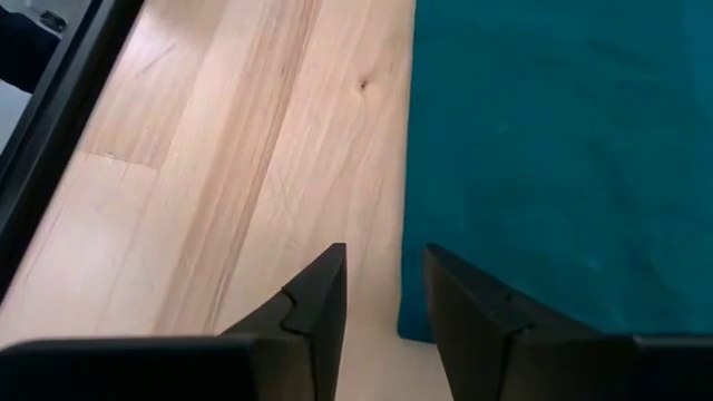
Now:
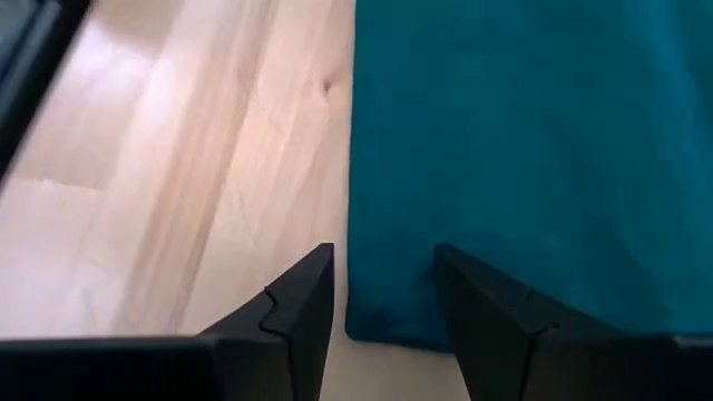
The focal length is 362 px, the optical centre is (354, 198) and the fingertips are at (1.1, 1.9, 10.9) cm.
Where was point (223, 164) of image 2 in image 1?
[266, 150]
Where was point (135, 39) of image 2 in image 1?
[186, 31]
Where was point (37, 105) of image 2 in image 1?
[101, 88]
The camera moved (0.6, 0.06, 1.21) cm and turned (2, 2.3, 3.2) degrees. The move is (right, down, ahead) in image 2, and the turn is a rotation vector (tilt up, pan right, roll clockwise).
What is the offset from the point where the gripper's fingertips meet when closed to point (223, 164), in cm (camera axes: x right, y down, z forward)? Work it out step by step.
Same point in image 1: (266, 150)
Lens distortion: small
Without the rotation = (266, 150) rotated by (-2, -2.3, -3.2) degrees = (249, 168)
Shift in x = 249 - 223 = 26 px
Pixels from centre = 249 - 354 = -105 px
Depth = (focal length * move right - pixels from centre * move ahead) / shift = (362 * 0.6 - (-105) * 1.21) / 26 = (217.2 - (-127.05)) / 26 = 344.25 / 26 = 13.2 cm
Right of the camera = (x - centre x) * depth / focal length = (223 - 354) * 13.2 / 362 = -4.8 cm
Down from the camera = (y - centre y) * depth / focal length = (164 - 198) * 13.2 / 362 = -1.2 cm
Offset = (right, down, depth) - fingertips = (-4.8, -1.2, 13.2) - (1.1, 1.9, 10.9) = (-5.9, -3.1, 2.3) cm
Between the fingers? no
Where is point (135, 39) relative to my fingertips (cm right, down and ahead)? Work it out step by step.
Same point in image 1: (186, 31)
Lens distortion: small
Without the rotation = (186, 31) rotated by (-2, -2.3, -3.2) degrees = (162, 53)
Shift in x = 162 - 135 = 27 px
Pixels from centre = 162 - 354 = -192 px
Depth = (focal length * move right - pixels from centre * move ahead) / shift = (362 * 0.6 - (-192) * 1.21) / 27 = (217.2 - (-232.32)) / 27 = 449.52 / 27 = 16.6 cm
Right of the camera: about -10.2 cm
Down from the camera: about -7.4 cm
Offset = (right, down, depth) - fingertips = (-10.2, -7.4, 16.6) - (1.1, 1.9, 10.9) = (-11.3, -9.3, 5.7) cm
Between the fingers? no
